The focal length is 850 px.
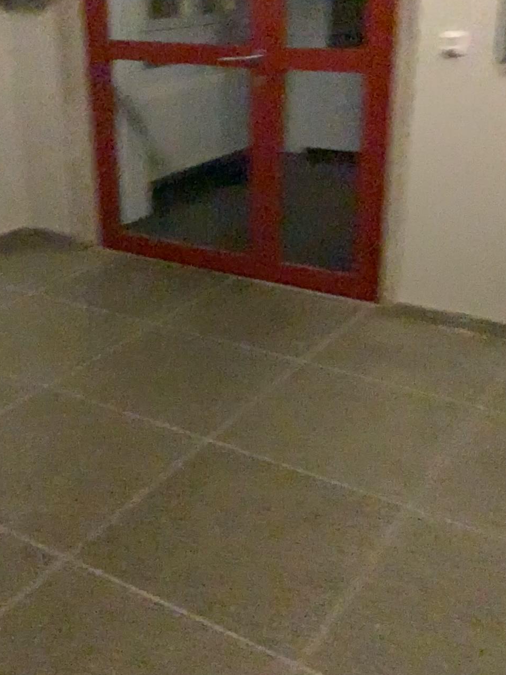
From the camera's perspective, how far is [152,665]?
6.28ft

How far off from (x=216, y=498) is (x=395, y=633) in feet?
2.25

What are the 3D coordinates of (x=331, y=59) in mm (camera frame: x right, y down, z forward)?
(336, -1174, 3520)

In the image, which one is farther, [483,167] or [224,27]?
[224,27]

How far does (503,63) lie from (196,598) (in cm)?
223

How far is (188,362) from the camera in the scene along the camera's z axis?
3.29m

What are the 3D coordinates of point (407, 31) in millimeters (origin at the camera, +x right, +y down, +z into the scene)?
(618, -1217, 3318)

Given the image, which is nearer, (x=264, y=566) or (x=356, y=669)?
(x=356, y=669)

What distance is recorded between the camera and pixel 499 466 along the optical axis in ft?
8.63

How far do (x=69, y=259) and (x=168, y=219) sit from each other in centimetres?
73

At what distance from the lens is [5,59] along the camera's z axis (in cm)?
424

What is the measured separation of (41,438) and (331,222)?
7.44ft

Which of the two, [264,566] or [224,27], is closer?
[264,566]

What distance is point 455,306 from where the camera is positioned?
3.62m

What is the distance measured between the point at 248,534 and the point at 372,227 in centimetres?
176

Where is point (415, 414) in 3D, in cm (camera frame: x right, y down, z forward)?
(55, 26, 293)

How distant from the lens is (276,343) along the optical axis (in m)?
3.45

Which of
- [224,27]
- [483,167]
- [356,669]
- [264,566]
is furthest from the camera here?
[224,27]

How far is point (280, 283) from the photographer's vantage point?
12.9 ft

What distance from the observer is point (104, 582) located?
216cm

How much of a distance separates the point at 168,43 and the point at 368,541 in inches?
108

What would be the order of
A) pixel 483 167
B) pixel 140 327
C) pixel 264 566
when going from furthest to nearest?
1. pixel 140 327
2. pixel 483 167
3. pixel 264 566

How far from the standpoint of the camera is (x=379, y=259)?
3.74 metres
